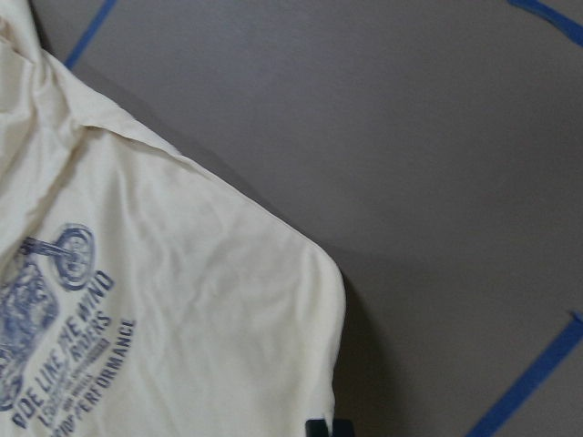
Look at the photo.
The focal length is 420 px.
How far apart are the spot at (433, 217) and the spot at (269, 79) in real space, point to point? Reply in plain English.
Just about 0.149 meters.
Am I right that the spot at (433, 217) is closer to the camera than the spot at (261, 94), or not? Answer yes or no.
Yes.
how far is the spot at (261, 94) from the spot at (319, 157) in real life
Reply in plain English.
approx 0.064 meters
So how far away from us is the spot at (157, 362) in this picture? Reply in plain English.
Somewhere near 0.302 meters.
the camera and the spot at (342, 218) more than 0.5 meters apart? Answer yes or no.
No.
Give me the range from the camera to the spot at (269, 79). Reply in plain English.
Estimated at 0.302 meters.
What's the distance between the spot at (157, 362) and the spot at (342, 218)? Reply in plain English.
Approximately 0.168 meters.
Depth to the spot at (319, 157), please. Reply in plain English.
Its depth is about 0.286 meters.
